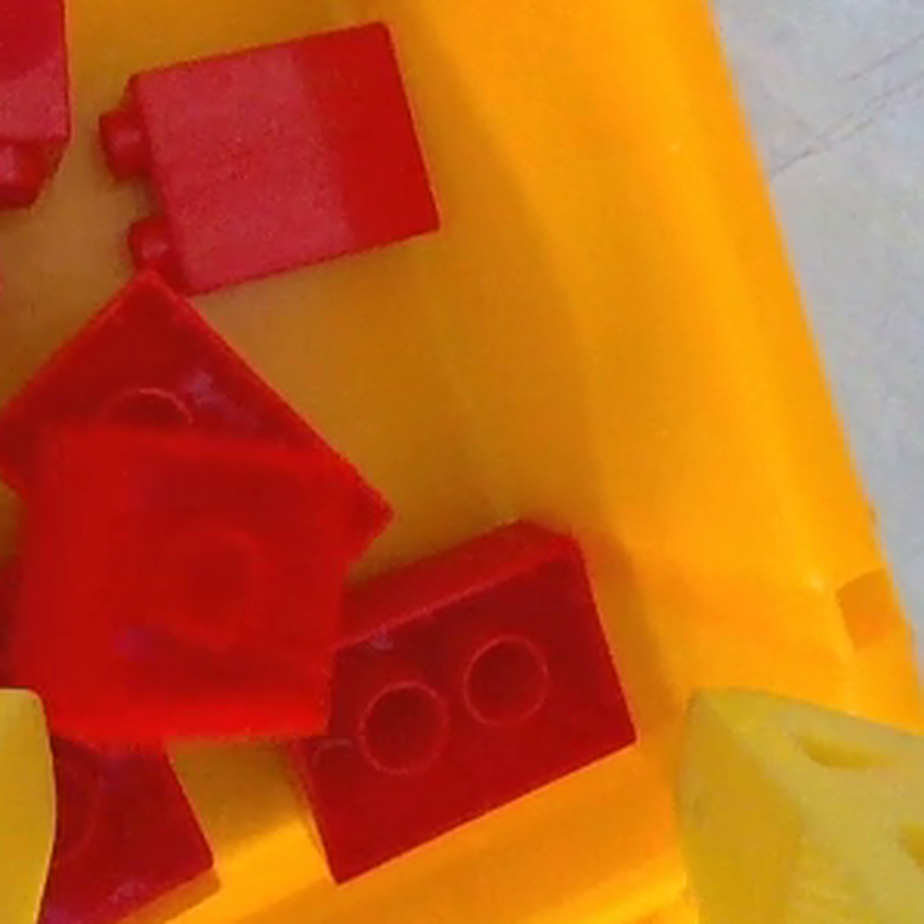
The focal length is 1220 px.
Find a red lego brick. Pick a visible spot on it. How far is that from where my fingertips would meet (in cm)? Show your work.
Where the fingertips would meet: at (366, 753), depth ≈ 9.3 cm
Red lego brick: at (273, 152), depth ≈ 16.7 cm
Forward = object depth - fingertip depth = 16.7 - 9.3 = 7.4 cm
Right of the fingertips ≈ -1.2 cm
Down from the fingertips ≈ -5.5 cm
Distance = √(forward² + right² + down²) = √(7.4² + (-1.2)² + (-5.5)²) = 9.3 cm
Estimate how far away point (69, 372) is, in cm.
15.1
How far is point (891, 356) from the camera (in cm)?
21.8
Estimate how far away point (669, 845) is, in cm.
16.2
